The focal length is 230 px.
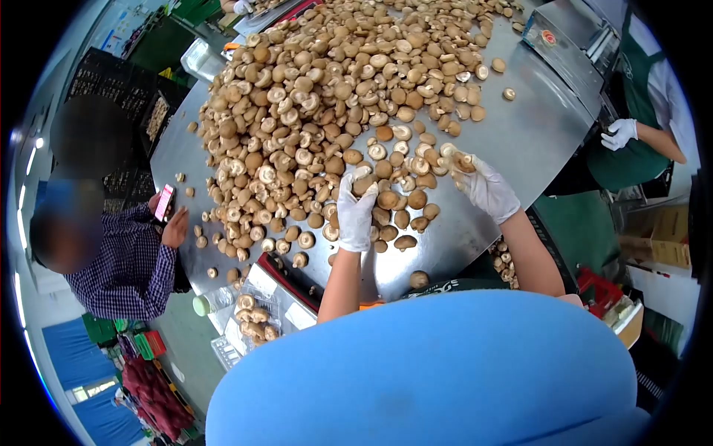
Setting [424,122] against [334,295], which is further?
[424,122]

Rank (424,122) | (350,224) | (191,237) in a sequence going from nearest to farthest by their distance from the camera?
1. (350,224)
2. (424,122)
3. (191,237)

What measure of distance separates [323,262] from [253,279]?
0.601 ft

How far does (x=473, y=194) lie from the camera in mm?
384

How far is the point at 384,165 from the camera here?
20.03 inches

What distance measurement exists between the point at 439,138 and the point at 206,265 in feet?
2.719

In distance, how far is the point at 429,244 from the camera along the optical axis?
512 millimetres

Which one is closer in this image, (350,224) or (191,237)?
(350,224)

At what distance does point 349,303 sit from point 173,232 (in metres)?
0.612

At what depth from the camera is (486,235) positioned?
0.530 metres

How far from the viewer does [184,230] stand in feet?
1.980

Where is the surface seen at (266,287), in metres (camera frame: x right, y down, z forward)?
(-0.213, 0.143, 0.490)

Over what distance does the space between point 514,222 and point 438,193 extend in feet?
0.643

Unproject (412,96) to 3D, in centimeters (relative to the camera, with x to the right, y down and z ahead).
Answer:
(12.6, -30.1, 45.9)

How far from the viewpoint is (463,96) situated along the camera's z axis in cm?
44.3

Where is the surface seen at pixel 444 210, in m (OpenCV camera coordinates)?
(0.199, -0.036, 0.496)

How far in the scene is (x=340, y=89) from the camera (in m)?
0.446

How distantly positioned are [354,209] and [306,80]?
29.6 centimetres

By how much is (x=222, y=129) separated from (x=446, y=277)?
2.083 ft

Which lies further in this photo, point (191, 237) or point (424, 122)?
point (191, 237)

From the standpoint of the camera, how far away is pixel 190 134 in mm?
692

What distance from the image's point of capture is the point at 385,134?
508mm

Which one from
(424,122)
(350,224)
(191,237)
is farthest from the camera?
(191,237)
